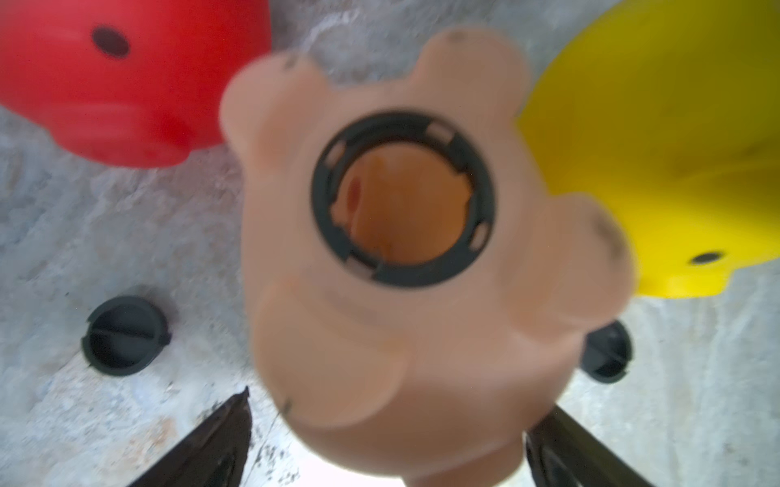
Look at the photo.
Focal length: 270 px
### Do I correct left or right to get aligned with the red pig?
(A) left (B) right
(A)

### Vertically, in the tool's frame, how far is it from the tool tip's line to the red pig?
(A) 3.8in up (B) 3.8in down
(A)

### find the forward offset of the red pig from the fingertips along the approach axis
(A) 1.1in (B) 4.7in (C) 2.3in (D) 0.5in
(A)

